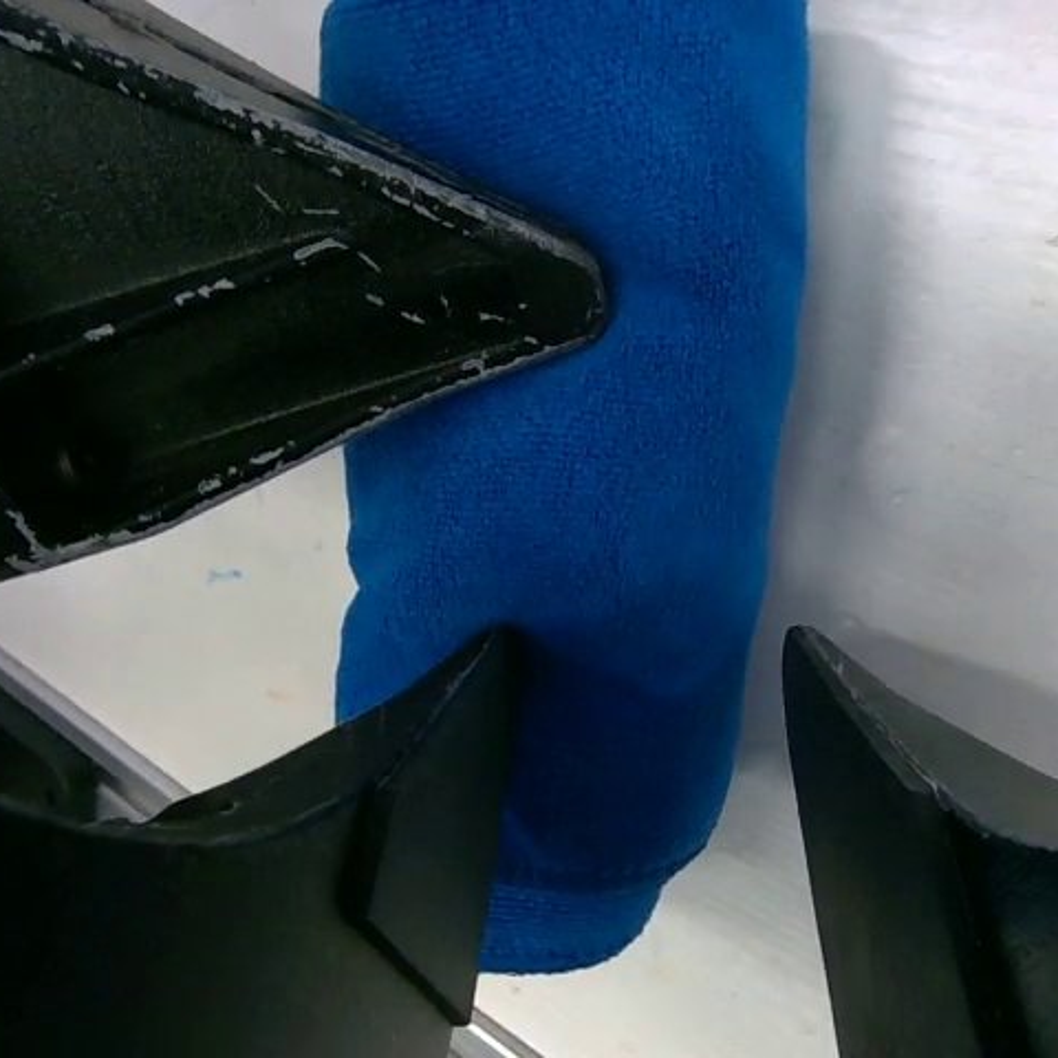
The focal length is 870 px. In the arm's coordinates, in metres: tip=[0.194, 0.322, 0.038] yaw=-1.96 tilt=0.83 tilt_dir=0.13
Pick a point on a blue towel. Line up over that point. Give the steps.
Blue towel: at (578, 505)
Going straight down, the gripper lands at: (648, 647)
Error right in the picture ≈ 0.000 m
Error up in the picture ≈ 0.027 m
Picture right, in the arm's axes = (cos(yaw), sin(yaw)) = (cos(-1.96), sin(-1.96)) = (-0.379, -0.925)
Picture up, in the arm's axes = (-sin(yaw), cos(yaw)) = (0.925, -0.379)
Move = error right · picture right + error up · picture up = 0.000 · (-0.379, -0.925) + 0.027 · (0.925, -0.379) = (0.025, -0.010) m
Target = tip + move = (0.194, 0.322) + (0.025, -0.010) = (0.219, 0.312) m
Length of the move = √(0.025² + (-0.010)²) = 0.027 m
Lined up to begin with (within 0.02 m)? 0.027 ≥ 0.02, so no
